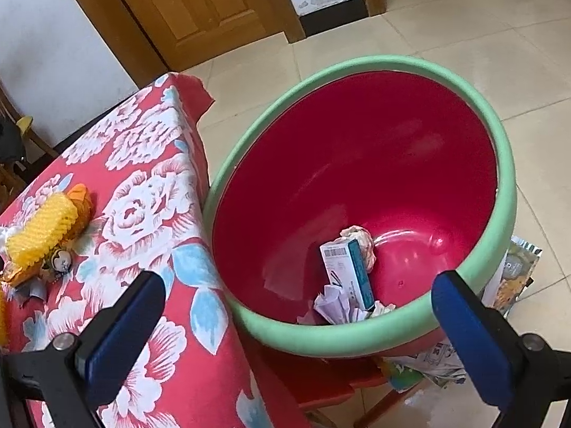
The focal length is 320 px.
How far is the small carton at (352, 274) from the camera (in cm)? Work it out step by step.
Physical size ~ 4.6 cm
Endpoints: (330, 282), (366, 270)
Apparent size = sqrt((366 - 330)**2 + (282 - 270)**2) = 38 px
Depth = focal length * physical size / apparent size = 320 * 4.6 / 38 = 38.7 cm
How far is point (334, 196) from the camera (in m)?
0.396
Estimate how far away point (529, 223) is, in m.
0.615
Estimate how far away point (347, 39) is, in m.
1.430
